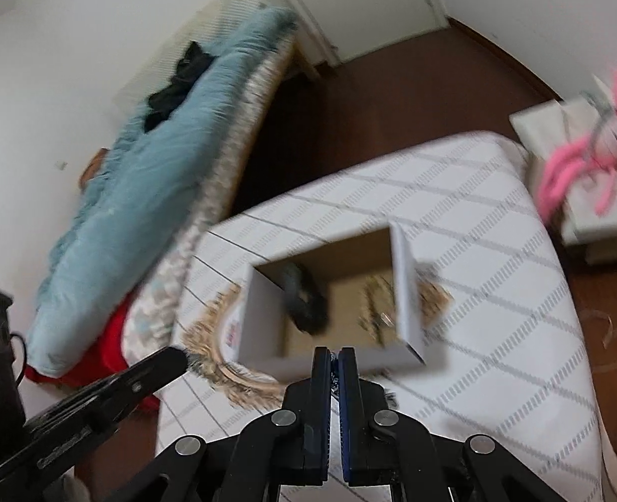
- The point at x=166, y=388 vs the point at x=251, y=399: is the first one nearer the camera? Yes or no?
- No.
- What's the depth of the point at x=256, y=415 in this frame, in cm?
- 31.9 cm.
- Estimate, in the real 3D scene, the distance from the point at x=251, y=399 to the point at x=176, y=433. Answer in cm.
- 15.8 cm.
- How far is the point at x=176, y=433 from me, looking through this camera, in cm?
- 36.7 cm.
